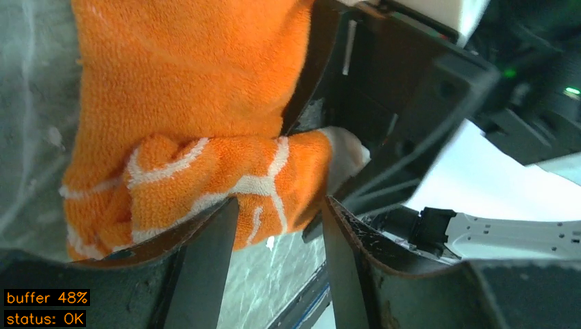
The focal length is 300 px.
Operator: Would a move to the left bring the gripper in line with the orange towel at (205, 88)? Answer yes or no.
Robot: yes
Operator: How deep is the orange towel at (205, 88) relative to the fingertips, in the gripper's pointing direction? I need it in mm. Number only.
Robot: 27
